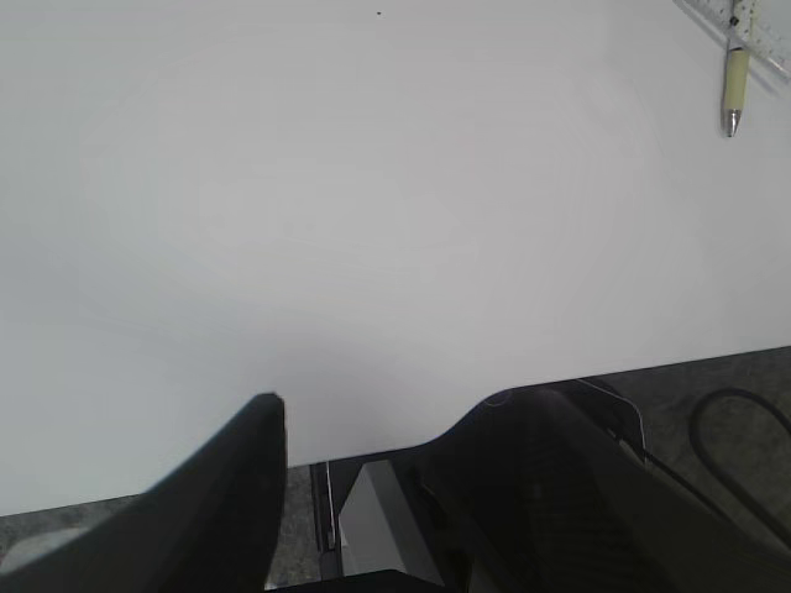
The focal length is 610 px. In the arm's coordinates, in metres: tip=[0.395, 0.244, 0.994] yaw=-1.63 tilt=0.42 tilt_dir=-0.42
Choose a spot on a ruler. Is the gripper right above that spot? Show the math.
Ruler: at (759, 27)
Spot straight below the gripper: (339, 339)
Error right in the image ≈ 0.259 m
Error up in the image ≈ 0.196 m
Image right, in the arm's axes = (cos(yaw), sin(yaw)) = (cos(-1.63), sin(-1.63)) = (-0.059, -0.998)
Image up, in the arm's axes = (-sin(yaw), cos(yaw)) = (0.998, -0.059)
Move = error right × image right + error up × image up = 0.259 × (-0.059, -0.998) + 0.196 × (0.998, -0.059) = (0.180, -0.270) m
Goal = tip + move = (0.395, 0.244) + (0.180, -0.270) = (0.575, -0.026) m
Distance to move = √(0.180² + (-0.270)²) = 0.324 m
Lined up (within 0.02 m)? 0.324 ≥ 0.02, so no
